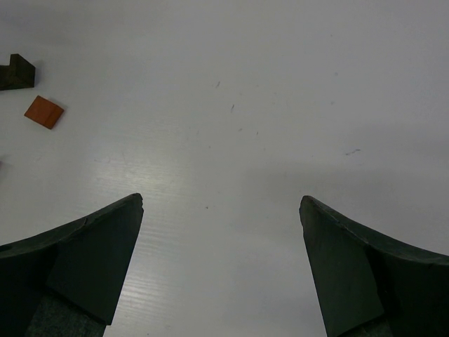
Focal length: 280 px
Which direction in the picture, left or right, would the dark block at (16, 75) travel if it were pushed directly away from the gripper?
left
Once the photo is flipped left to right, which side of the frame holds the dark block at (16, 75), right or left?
right
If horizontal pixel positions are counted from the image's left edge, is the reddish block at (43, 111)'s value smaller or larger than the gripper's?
smaller
